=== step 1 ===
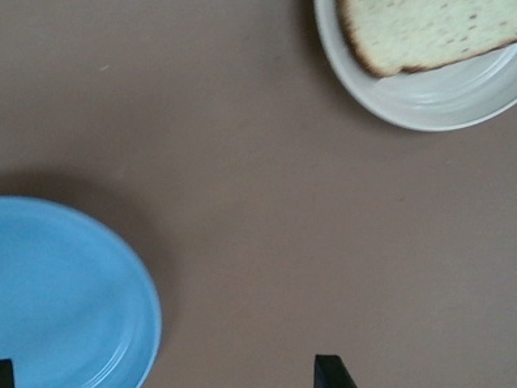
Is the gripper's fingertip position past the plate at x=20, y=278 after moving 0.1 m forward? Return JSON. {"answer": false}
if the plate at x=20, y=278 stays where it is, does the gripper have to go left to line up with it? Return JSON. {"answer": true}
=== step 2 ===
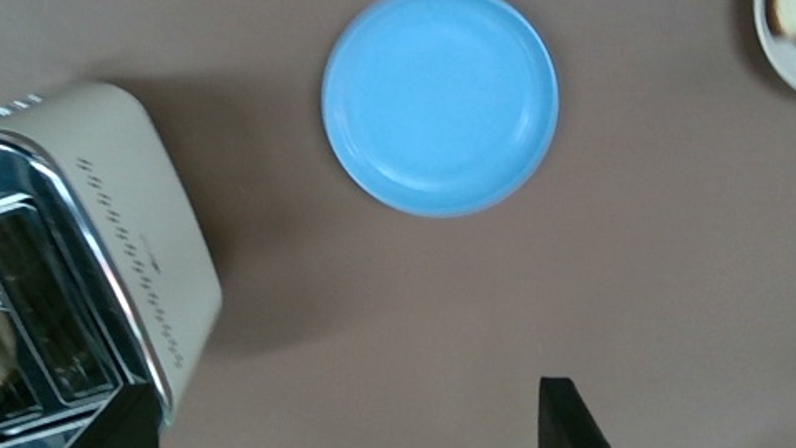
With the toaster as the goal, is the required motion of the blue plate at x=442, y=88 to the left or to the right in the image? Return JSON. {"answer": "left"}
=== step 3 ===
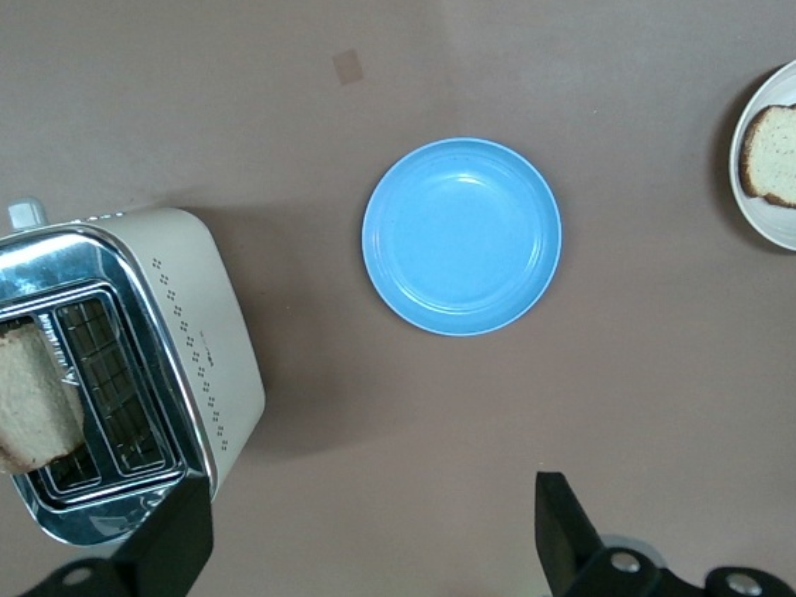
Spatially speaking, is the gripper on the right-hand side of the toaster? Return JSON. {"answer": true}
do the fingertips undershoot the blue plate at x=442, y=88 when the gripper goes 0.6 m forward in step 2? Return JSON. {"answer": false}
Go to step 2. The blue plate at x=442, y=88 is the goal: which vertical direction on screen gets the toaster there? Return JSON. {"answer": "up"}
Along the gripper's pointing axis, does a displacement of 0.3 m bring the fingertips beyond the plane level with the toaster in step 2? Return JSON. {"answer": true}
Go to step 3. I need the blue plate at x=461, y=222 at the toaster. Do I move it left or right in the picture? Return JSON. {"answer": "left"}
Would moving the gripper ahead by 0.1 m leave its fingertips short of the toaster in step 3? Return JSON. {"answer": true}
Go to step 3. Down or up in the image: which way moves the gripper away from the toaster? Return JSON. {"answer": "down"}
